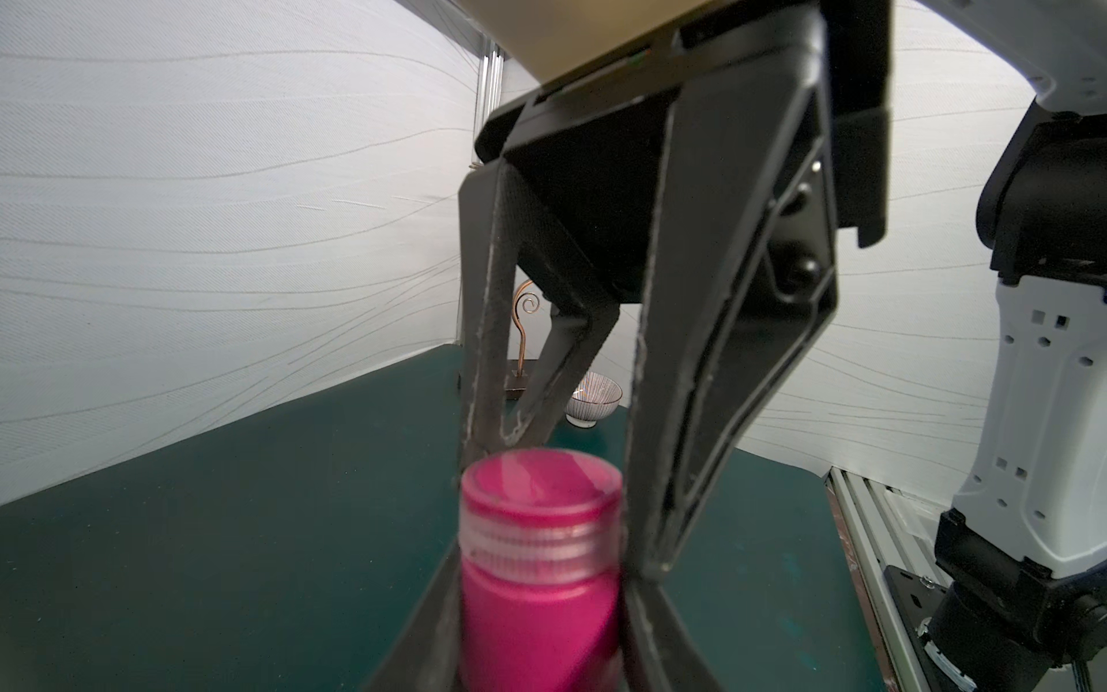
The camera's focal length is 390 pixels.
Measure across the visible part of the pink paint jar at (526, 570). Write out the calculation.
Actual span ≈ 3.0 cm
Endpoints: (461, 570), (617, 570)
Span in pixels = 617 − 461 = 156 px
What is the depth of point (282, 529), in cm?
35.9
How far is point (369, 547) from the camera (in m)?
0.357
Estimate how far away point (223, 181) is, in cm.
42.5
